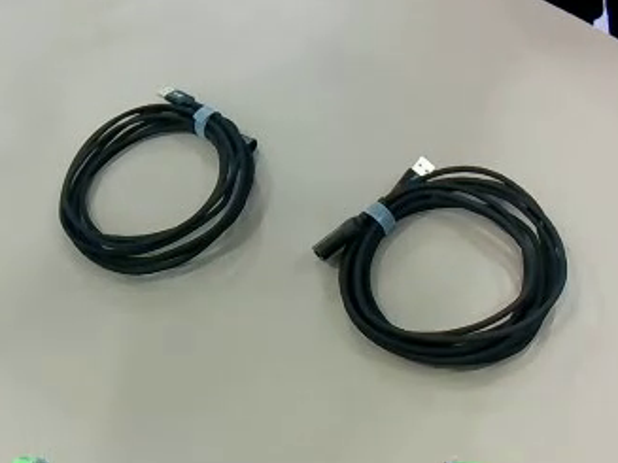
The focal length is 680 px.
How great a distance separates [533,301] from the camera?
1.260 ft

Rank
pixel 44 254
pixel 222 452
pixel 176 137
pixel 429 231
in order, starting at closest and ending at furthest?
pixel 222 452
pixel 429 231
pixel 44 254
pixel 176 137

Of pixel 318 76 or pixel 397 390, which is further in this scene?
pixel 318 76

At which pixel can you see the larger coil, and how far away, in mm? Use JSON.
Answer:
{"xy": [161, 186], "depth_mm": 494}

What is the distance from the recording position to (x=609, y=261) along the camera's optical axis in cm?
40.6

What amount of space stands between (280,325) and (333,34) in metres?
0.276

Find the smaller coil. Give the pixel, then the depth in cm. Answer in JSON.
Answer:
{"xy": [450, 267], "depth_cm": 42.0}

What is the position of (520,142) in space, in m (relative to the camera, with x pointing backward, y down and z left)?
(-0.472, -0.064, -0.152)

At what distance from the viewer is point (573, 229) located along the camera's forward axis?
42.4cm

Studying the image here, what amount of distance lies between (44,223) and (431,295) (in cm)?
29.0

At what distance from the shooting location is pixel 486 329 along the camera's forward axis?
1.248 feet

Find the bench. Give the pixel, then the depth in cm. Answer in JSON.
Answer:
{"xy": [93, 437], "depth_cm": 38.4}

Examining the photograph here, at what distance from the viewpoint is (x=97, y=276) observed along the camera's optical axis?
1.494ft

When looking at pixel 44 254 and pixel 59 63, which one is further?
pixel 59 63

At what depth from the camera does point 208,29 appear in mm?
602

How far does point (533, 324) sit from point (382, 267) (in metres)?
0.103

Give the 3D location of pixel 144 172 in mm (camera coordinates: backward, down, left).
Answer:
(-505, -45, 123)

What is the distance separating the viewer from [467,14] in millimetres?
563

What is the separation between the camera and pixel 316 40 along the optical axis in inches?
22.34

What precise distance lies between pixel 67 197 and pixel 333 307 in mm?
218
